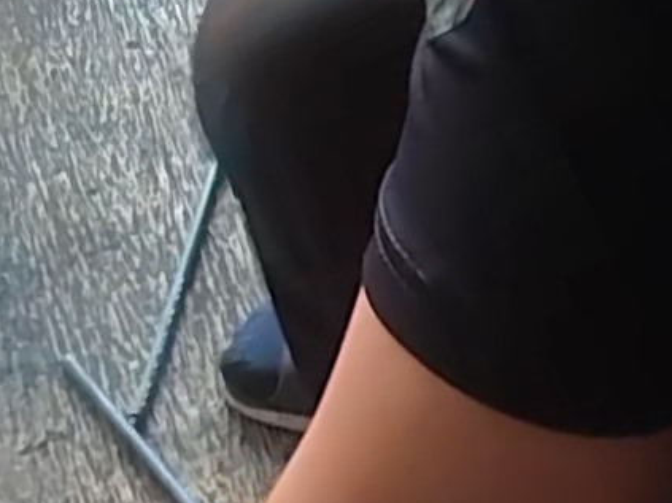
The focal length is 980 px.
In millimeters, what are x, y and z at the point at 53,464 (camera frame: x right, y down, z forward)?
(-213, 160, 732)

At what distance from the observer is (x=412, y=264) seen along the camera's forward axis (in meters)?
0.235

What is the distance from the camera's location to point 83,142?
0.942 m

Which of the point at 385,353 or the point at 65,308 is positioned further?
the point at 65,308

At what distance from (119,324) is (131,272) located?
0.168 feet

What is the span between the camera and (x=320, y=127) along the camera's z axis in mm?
394

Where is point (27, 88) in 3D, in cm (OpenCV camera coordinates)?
(-32.2, -17.1, 99.6)

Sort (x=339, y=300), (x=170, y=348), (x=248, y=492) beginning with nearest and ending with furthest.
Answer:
(x=339, y=300), (x=248, y=492), (x=170, y=348)

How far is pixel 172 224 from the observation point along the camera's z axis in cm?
87.5

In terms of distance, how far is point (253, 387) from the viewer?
0.730m

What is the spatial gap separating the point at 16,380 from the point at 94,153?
0.255 m

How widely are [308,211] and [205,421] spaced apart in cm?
37.0

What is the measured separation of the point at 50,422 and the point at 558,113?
0.633 metres

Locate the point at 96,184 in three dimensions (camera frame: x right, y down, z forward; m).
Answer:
(-0.226, -0.063, 0.908)

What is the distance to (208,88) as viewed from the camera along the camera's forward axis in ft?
1.176

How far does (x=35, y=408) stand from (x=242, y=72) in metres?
0.487

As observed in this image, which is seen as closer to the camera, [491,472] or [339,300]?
[491,472]

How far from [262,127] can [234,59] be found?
1.35 inches

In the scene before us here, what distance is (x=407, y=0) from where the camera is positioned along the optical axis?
36.5cm

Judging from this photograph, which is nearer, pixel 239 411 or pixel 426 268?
pixel 426 268

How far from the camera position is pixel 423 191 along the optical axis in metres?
0.234

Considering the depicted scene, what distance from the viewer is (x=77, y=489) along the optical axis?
2.364 ft

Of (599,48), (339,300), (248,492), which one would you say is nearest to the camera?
(599,48)
